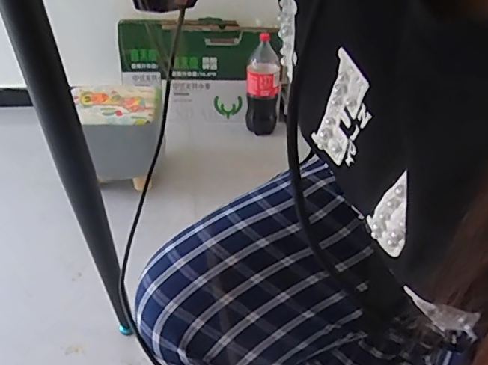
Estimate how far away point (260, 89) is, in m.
1.536
